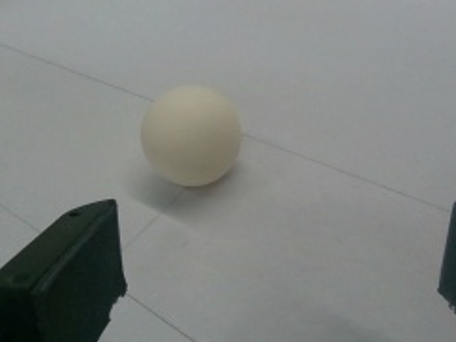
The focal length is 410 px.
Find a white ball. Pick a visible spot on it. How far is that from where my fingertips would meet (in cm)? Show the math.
Where the fingertips would meet: pixel (275, 226), depth ≈ 11.2 cm
White ball: pixel (190, 124), depth ≈ 14.8 cm
Ahead = object depth - fingertip depth = 14.8 - 11.2 = 3.6 cm
Right of the fingertips ≈ -2.8 cm
Down from the fingertips ≈ -3.5 cm
Straight-line distance = √(ahead² + right² + down²) = √(3.6² + (-2.8)² + (-3.5)²) = 5.7 cm
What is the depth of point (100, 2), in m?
0.325
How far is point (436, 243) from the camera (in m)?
0.145
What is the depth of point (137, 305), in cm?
13.8
